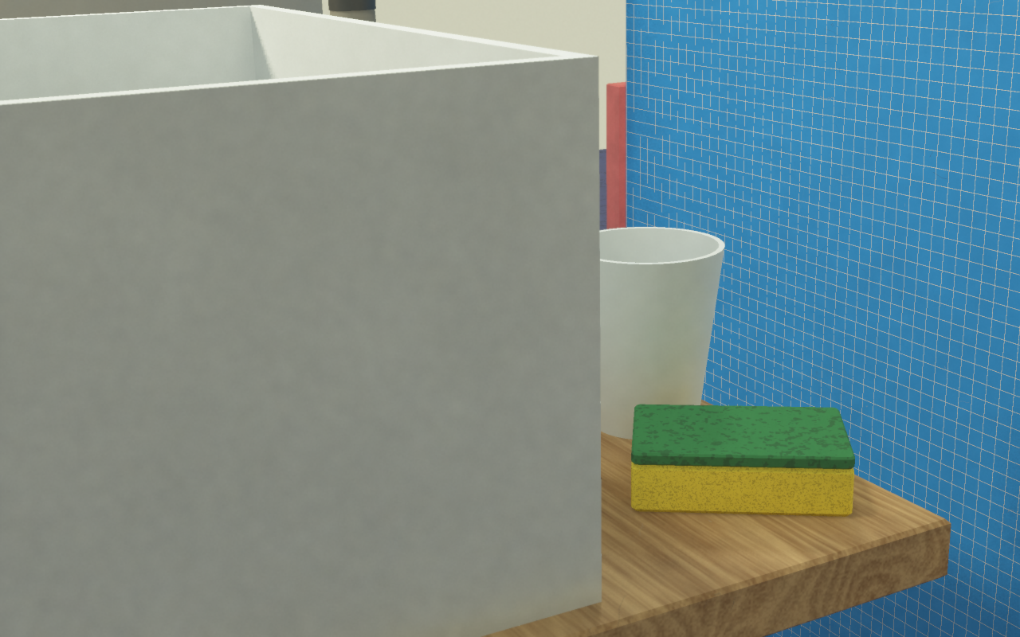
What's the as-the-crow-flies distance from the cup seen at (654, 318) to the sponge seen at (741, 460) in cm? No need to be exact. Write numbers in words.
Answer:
ten centimetres
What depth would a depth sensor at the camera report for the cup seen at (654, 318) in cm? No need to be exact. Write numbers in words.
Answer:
sixty-nine centimetres
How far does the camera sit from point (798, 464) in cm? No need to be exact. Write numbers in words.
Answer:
sixty-one centimetres
